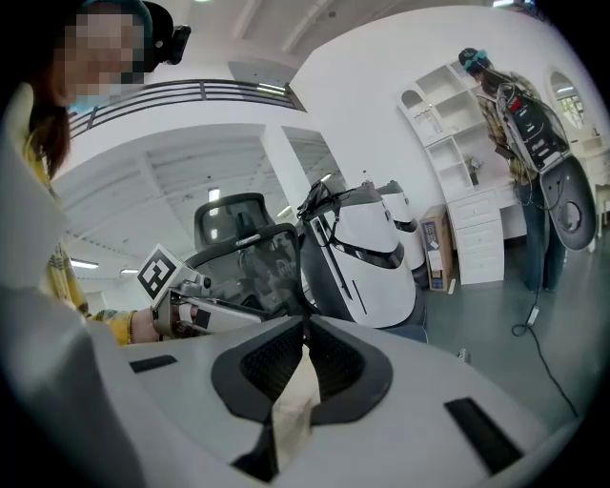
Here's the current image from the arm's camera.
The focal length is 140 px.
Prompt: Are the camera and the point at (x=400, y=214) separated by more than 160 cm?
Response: no

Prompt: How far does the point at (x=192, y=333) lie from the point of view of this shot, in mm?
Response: ~149 mm

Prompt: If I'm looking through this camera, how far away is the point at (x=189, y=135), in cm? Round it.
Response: ~100 cm

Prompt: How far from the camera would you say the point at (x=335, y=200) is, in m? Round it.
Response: ~0.77 m

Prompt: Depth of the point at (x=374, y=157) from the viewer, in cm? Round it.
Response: ~154 cm

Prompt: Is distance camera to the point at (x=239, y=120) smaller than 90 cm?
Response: no

